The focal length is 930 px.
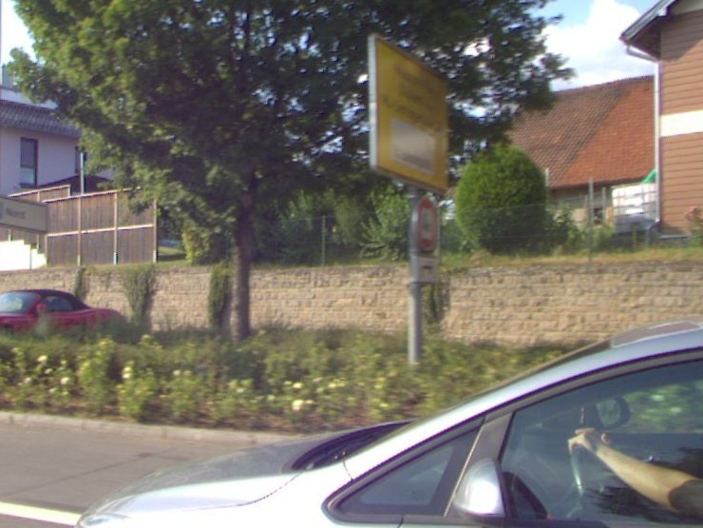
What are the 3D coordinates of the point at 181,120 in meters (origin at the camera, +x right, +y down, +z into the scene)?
(-1.97, -1.61, 10.68)

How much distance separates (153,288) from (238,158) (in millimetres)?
16684

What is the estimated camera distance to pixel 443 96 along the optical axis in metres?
11.8

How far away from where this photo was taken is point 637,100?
4274 centimetres

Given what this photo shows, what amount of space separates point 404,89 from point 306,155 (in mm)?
2692

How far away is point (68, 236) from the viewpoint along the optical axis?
3334 centimetres

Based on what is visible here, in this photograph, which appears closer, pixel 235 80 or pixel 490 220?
pixel 235 80

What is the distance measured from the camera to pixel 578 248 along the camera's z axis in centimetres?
2380

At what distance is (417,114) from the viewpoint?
36.2ft

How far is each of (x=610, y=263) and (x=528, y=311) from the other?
186 centimetres

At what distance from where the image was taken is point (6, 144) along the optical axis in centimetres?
4219

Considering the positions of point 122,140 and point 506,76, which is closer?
point 506,76

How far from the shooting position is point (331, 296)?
23.1 m

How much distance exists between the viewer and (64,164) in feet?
147

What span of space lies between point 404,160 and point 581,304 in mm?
9784

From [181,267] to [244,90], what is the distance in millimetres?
17490

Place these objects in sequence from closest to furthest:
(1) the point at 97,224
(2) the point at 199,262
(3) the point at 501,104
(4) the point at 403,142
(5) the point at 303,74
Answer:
(4) the point at 403,142 → (5) the point at 303,74 → (3) the point at 501,104 → (2) the point at 199,262 → (1) the point at 97,224

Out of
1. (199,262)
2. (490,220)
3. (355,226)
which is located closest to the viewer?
(490,220)

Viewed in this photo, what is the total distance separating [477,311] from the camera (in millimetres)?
20691

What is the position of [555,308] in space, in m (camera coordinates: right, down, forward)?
(3.92, 0.86, 19.70)

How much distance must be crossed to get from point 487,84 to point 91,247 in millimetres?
23268

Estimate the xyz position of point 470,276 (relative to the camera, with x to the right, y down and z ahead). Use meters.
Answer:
(2.44, 0.27, 20.87)
